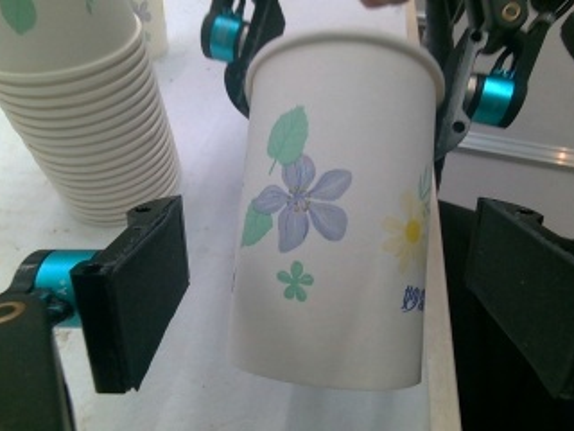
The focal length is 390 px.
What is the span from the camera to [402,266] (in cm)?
9.4

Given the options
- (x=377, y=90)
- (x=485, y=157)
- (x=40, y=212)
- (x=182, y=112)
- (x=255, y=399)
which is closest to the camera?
(x=377, y=90)

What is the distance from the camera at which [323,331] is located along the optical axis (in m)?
0.090

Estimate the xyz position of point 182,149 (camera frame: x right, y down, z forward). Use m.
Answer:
(-0.071, -0.045, 0.267)

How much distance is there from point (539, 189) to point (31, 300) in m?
1.208

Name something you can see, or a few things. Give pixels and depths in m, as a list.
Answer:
- cup [334,205]: 0.091 m

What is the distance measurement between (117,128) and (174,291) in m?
0.118

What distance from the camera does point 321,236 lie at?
0.299 ft

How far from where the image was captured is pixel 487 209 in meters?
0.095

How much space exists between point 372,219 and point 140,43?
5.84 inches

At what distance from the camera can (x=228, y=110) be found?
295 mm

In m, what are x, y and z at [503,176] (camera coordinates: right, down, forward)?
(0.601, -0.107, 1.067)

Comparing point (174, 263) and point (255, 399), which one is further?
point (255, 399)

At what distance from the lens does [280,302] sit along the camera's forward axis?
9.3 cm

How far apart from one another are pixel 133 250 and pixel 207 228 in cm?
14.7

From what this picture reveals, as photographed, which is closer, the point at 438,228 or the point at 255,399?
the point at 255,399

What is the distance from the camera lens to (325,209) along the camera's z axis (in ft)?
0.300

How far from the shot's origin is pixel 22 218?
0.754 ft
